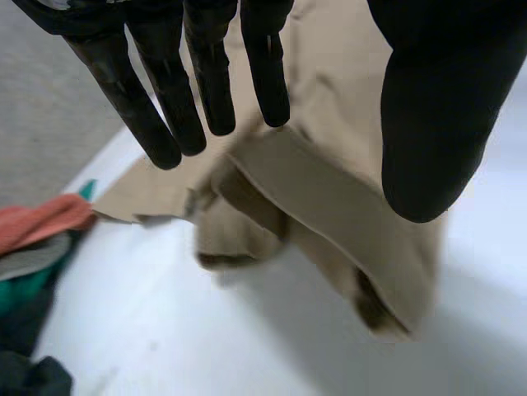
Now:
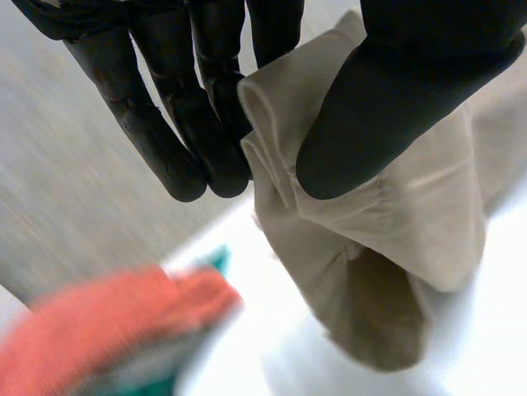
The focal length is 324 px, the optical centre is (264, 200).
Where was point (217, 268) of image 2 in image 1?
[84, 195]
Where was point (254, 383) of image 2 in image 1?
[110, 254]
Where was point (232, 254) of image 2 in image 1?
[97, 184]
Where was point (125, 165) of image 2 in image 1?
out of view
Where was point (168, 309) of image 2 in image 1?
[28, 226]
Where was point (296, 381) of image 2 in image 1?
[137, 241]
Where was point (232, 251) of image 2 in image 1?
[97, 182]
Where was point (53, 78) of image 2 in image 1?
out of view
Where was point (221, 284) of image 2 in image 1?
[80, 202]
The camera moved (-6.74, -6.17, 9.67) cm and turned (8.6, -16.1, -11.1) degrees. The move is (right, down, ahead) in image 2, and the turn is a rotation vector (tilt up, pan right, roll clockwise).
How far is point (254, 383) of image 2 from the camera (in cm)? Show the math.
Match in image 1: (110, 254)
Lens distortion: small
Without the rotation = (110, 254) rotated by (-8.6, 16.1, 11.1) degrees = (196, 277)
Disparity in y = 277 - 383 = -106 px
Pixels from centre = 277 - 200 = 77 px
Depth = (focal length * move down - pixels from centre * move ahead) / disparity = (324 * (-6.17) - 77 * 9.67) / (-106) = (-1999.08 - 744.59) / (-106) = -2743.67 / (-106) = 25.9 cm
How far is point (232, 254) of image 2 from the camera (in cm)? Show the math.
Match in image 1: (97, 184)
Lens distortion: small
Without the rotation = (97, 184) rotated by (-8.6, 16.1, 11.1) degrees = (201, 211)
Disparity in y = 211 - 254 = -43 px
Pixels from centre = 211 - 200 = 11 px
Depth = (focal length * move down - pixels from centre * move ahead) / disparity = (324 * (-6.17) - 11 * 9.67) / (-43) = (-1999.08 - 106.37) / (-43) = -2105.45 / (-43) = 49.0 cm
